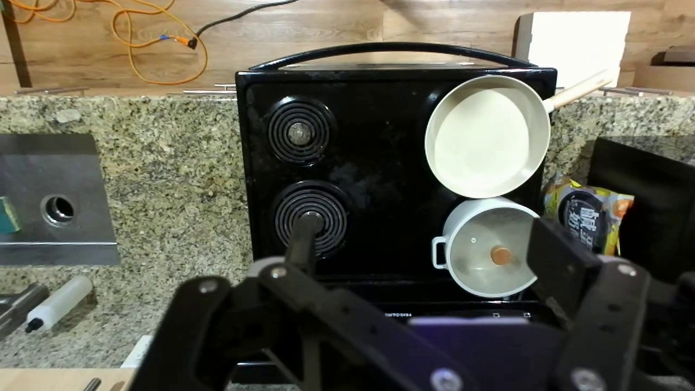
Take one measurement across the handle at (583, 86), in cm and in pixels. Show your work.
Physical size ≈ 15.5 cm
Edges: (545, 106), (610, 74)
Size in the image = sqrt((610 - 545)^2 + (106 - 74)^2) = 72 px
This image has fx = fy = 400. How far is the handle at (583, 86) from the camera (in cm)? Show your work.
Depth = focal length * physical size / size in the image = 400 * 15.5 / 72 = 86.1 cm
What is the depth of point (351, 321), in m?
0.088
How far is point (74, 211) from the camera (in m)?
1.241
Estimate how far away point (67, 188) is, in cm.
121.2
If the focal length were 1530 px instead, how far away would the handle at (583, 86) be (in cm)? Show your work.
Depth = focal length * physical size / size in the image = 1530 * 15.5 / 72 = 329.4 cm
